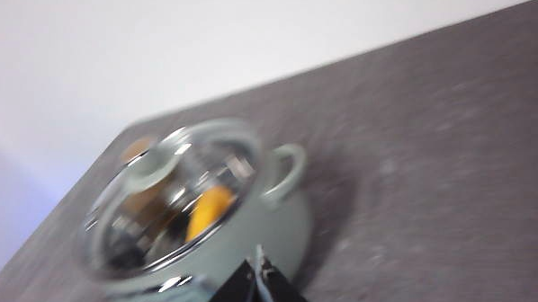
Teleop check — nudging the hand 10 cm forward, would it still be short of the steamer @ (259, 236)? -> Yes.
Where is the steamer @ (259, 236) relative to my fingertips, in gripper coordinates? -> It's 0.3 cm right, 10.7 cm down and 22.4 cm forward.
